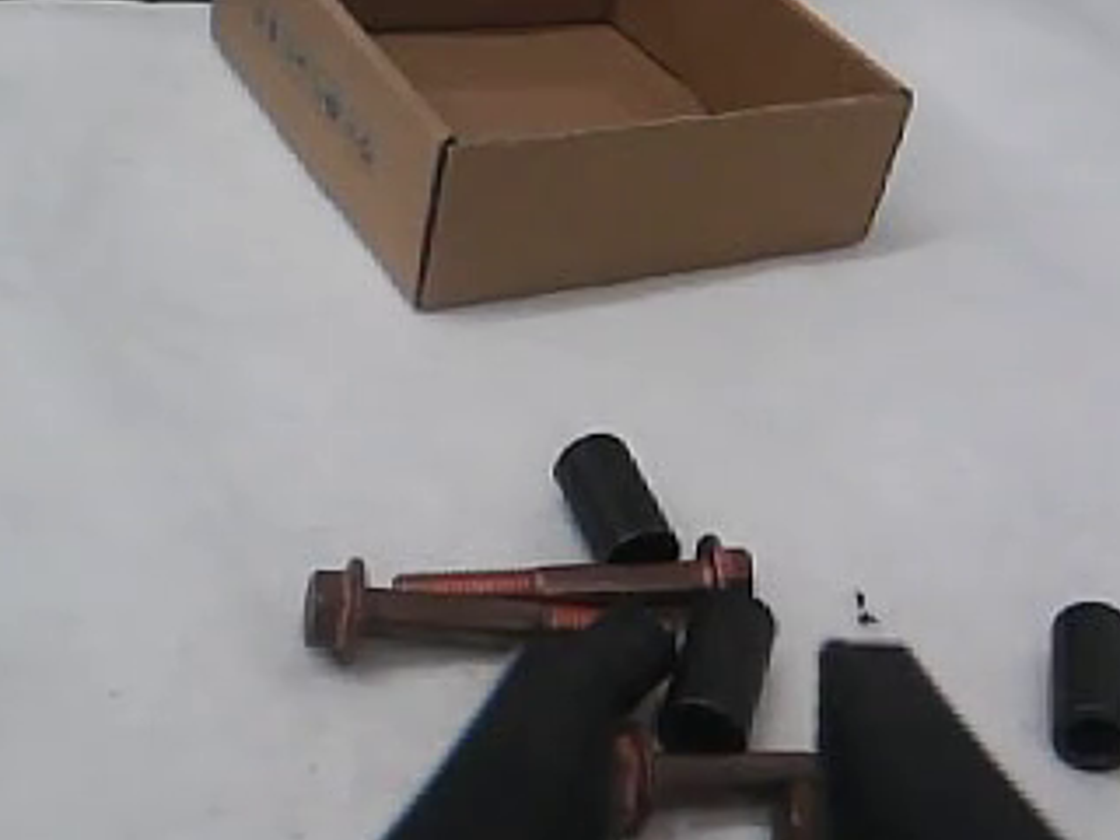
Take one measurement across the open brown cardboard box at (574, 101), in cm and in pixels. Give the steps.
Real size: about 18.5 cm
Edge pixels: (255, 96), (913, 107)
Size in the image = sqrt((913 - 255)^2 + (107 - 96)^2) = 658 px
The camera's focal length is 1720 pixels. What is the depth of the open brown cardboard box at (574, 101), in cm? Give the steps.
Depth = focal length * real size / size in the image = 1720 * 18.5 / 658 = 48.4 cm
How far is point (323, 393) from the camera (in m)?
0.397
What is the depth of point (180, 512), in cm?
35.4
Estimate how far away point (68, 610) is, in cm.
32.5
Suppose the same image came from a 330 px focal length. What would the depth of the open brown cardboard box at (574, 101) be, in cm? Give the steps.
Depth = focal length * real size / size in the image = 330 * 18.5 / 658 = 9.3 cm
